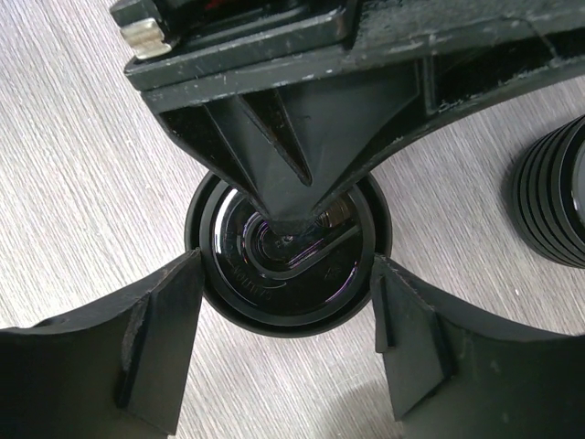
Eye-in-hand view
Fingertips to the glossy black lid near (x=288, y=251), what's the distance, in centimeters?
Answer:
0.7 cm.
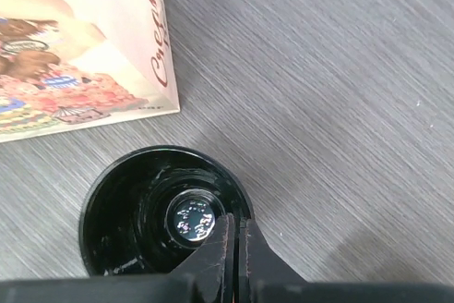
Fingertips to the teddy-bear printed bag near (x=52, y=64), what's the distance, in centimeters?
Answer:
13.4 cm.
